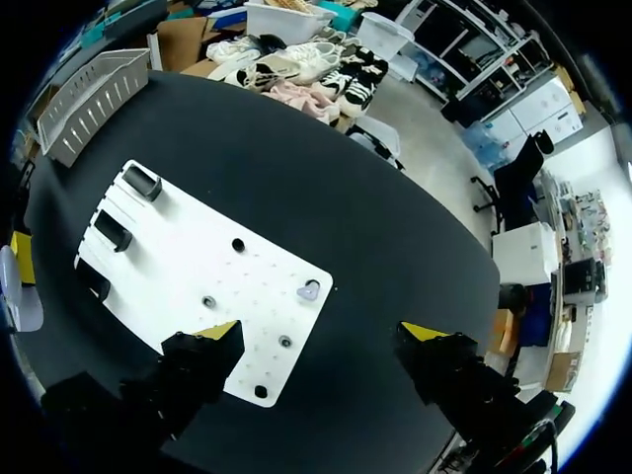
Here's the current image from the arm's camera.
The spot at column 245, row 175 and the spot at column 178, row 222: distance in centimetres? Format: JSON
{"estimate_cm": 9.1}
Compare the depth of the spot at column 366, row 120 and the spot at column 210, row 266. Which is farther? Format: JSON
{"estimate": "spot at column 366, row 120"}
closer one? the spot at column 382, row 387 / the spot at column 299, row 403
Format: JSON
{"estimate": "spot at column 299, row 403"}
